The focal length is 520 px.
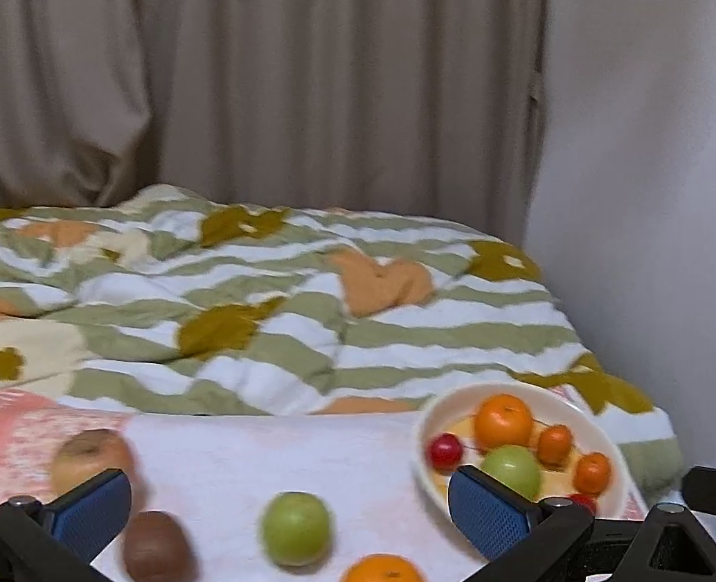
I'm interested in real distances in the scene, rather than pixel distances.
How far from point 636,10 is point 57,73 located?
140.9 cm

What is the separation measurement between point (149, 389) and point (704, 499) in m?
0.73

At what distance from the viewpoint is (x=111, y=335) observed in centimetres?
81.1

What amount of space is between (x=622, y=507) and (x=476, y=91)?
4.370 ft

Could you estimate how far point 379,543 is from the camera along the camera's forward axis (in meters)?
0.36

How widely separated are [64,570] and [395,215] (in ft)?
4.78

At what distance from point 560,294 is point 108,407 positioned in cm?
112.9

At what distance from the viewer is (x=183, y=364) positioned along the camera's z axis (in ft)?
2.64

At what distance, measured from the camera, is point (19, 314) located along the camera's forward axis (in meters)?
0.85

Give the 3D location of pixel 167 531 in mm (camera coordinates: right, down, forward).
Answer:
(-125, 159, 301)

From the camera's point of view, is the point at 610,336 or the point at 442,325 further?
the point at 610,336

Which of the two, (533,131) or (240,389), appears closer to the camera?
(240,389)

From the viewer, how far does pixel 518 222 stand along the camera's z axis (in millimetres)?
1528

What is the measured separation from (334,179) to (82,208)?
2.446ft

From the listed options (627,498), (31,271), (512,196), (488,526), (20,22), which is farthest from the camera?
(512,196)

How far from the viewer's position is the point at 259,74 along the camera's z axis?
135.0cm

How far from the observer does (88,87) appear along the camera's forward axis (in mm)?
1159

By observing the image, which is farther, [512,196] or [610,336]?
[512,196]

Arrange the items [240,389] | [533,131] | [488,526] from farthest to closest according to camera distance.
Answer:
1. [533,131]
2. [240,389]
3. [488,526]

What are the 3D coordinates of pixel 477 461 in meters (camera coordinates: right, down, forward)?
(0.109, 0.147, 0.433)

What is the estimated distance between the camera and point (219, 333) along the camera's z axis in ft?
2.78

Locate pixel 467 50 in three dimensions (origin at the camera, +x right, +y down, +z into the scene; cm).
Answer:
(33.5, -70.8, 138.1)

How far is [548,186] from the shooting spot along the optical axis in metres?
1.37
